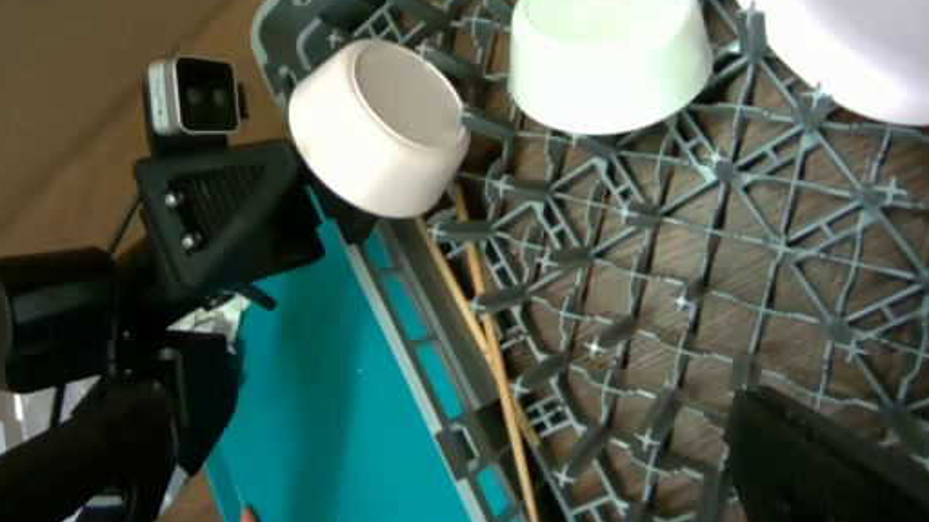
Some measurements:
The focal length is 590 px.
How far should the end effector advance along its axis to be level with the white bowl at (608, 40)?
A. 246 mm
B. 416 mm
A

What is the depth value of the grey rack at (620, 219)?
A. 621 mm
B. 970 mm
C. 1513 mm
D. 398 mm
D

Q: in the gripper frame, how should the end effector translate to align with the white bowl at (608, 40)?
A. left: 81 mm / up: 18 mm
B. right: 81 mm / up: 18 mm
B

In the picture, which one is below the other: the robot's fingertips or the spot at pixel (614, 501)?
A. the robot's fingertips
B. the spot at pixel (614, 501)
B

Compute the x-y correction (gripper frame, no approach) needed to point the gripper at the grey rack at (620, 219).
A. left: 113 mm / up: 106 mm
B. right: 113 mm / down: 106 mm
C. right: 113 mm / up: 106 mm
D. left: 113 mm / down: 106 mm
B

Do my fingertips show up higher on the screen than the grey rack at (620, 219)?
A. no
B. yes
A

